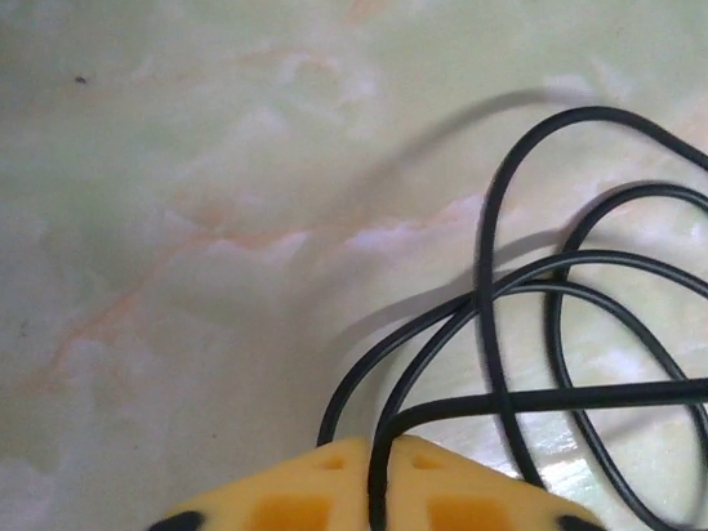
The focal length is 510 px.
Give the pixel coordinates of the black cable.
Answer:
(629, 389)

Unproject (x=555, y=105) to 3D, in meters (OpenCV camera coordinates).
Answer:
(0.049, -0.039, 0.122)

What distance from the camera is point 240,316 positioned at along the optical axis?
0.362 feet

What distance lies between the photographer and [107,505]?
10.5 cm

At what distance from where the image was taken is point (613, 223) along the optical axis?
123 millimetres

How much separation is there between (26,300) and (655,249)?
0.14m

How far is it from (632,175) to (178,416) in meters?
0.12

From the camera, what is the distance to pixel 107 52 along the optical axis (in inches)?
4.28

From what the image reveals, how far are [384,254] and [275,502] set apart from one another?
6.0 centimetres

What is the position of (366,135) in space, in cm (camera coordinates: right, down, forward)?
(0.3, -2.9, 11.6)

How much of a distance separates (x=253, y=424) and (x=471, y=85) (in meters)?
0.09

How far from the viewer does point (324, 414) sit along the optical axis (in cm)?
11.1

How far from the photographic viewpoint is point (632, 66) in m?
0.13

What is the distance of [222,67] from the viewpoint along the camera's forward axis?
0.11m

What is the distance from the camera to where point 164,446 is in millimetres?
107
